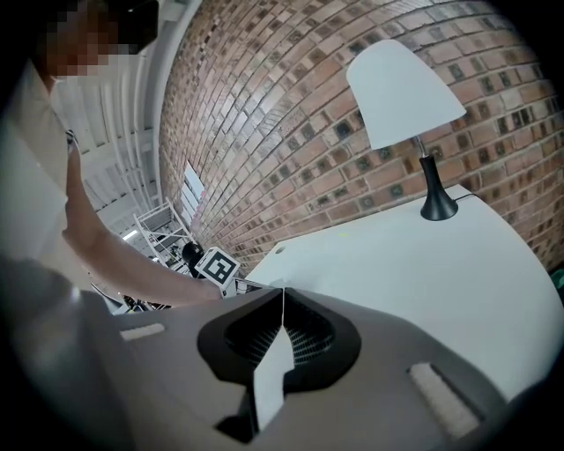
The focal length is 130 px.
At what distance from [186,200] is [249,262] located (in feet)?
3.44

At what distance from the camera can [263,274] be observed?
1.675ft

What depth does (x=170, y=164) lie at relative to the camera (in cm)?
117.3

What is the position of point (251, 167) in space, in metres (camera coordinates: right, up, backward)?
(-0.147, 0.264, -0.595)

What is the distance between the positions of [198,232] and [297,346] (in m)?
1.98

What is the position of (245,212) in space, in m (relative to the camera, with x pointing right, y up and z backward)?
(-0.231, 0.065, -0.806)

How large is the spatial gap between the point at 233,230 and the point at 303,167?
76.1 cm

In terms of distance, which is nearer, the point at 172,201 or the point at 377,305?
the point at 377,305

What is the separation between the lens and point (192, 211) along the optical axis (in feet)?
4.57

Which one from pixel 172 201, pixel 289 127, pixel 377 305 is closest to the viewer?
pixel 377 305

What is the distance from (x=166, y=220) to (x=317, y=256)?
310.7 cm

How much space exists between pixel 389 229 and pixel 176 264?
2.54m

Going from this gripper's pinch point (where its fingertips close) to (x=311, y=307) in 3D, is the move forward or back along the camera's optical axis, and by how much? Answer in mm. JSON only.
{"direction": "back", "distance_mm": 34}

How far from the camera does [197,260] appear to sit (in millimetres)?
1129

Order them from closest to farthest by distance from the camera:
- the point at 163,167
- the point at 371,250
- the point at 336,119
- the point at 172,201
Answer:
the point at 371,250 → the point at 336,119 → the point at 163,167 → the point at 172,201

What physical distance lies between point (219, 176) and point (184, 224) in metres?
1.78

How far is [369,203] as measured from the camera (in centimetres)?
39.8

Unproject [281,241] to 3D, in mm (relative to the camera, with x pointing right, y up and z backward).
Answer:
(-5, -104, -735)

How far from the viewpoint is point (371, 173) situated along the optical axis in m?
0.35

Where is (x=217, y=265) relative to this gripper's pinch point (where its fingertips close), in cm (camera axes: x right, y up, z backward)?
(-12.7, -3.4, -14.3)

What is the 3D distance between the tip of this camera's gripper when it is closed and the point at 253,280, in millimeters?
449

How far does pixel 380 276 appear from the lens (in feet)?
0.68

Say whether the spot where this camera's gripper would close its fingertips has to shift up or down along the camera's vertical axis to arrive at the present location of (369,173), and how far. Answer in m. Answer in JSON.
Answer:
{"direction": "up", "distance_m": 0.208}

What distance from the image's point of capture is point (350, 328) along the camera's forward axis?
1.97 inches

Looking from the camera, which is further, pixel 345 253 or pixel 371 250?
pixel 345 253

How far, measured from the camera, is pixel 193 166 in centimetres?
90.0

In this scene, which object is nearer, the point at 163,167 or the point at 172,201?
the point at 163,167
